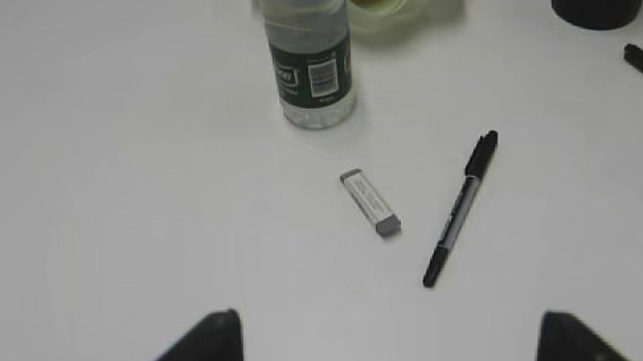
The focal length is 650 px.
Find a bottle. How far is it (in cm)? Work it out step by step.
Location: (303, 1)
Edges: (262, 13), (346, 3)
Span in pixels = √((346 − 262)² + (13 − 3)²) = 85 px
Actual span ≈ 5.7 cm
Depth = focal length × actual span ÷ span in pixels = 650 × 5.7 ÷ 85 = 43.6 cm
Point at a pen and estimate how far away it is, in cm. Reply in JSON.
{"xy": [635, 56], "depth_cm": 53.2}
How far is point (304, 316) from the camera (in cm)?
40.5
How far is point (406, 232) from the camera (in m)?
0.441
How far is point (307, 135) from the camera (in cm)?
50.1
